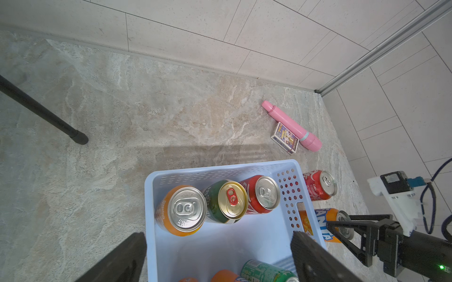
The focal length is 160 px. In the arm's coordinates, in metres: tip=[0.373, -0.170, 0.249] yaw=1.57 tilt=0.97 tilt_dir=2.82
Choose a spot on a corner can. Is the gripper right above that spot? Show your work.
Corner can: pixel (182, 209)
Going straight down, the gripper lands at: (178, 231)
Gap right in the picture: about 0.003 m
Gap up in the picture: about 0.024 m
Picture right, in the arm's axes = (cos(yaw), sin(yaw)) = (cos(1.57), sin(1.57)) = (0.001, 1.000)
Picture up, in the arm's axes = (-sin(yaw), cos(yaw)) = (-1.000, 0.001)
Move = gap right * picture right + gap up * picture up = 0.003 * (0.001, 1.000) + 0.024 * (-1.000, 0.001) = (-0.024, 0.003) m
Goal = tip + move = (0.373, -0.170) + (-0.024, 0.003) = (0.349, -0.167) m
Length of the move = sqrt((-0.024)^2 + 0.003^2) = 0.024 m
Lined up (within 0.02 m)? 0.024 >= 0.02, so no
